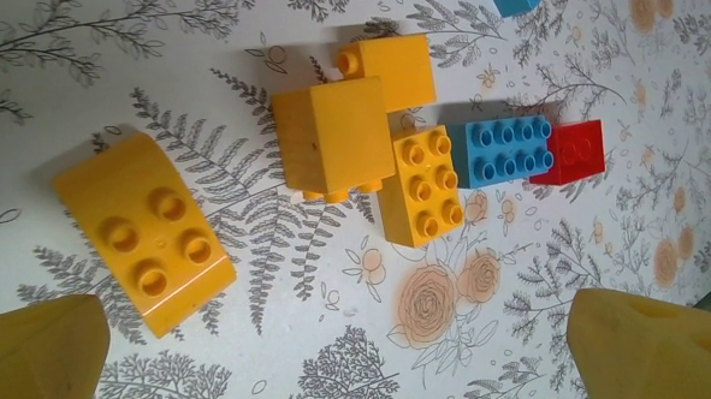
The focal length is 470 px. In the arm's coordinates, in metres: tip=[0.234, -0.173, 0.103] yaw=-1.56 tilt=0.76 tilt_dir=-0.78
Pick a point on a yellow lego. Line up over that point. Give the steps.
Yellow lego: pixel (147, 231)
Where the gripper would land: (216, 257)
Offset right in the image ≈ -0.022 m
Offset up in the image ≈ 0.010 m
Image right, in the arm's axes = (cos(yaw), sin(yaw)) = (cos(-1.56), sin(-1.56)) = (0.011, -1.000)
Image up, in the arm's axes = (-sin(yaw), cos(yaw)) = (1.000, 0.011)
Move = offset right * image right + offset up * image up = -0.022 * (0.011, -1.000) + 0.010 * (1.000, 0.011) = (0.010, 0.022) m
New position = tip + move = (0.234, -0.173) + (0.010, 0.022) = (0.244, -0.151) m
Distance to move = sqrt(0.010^2 + 0.022^2) = 0.024 m
Already lined up (within 0.02 m)? 0.024 >= 0.02, so no
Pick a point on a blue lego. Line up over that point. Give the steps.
Blue lego: pixel (501, 149)
Where the gripper would land: (216, 257)
Offset right in the image ≈ 0.145 m
Offset up in the image ≈ 0.035 m
Image right, in the arm's axes = (cos(yaw), sin(yaw)) = (cos(-1.56), sin(-1.56)) = (0.011, -1.000)
Image up, in the arm's axes = (-sin(yaw), cos(yaw)) = (1.000, 0.011)
Move = offset right * image right + offset up * image up = 0.145 * (0.011, -1.000) + 0.035 * (1.000, 0.011) = (0.037, -0.145) m
New position = tip + move = (0.234, -0.173) + (0.037, -0.145) = (0.271, -0.318) m
Distance to move = sqrt(0.037^2 + (-0.145)^2) = 0.150 m
Already lined up (within 0.02 m)? 0.150 >= 0.02, so no
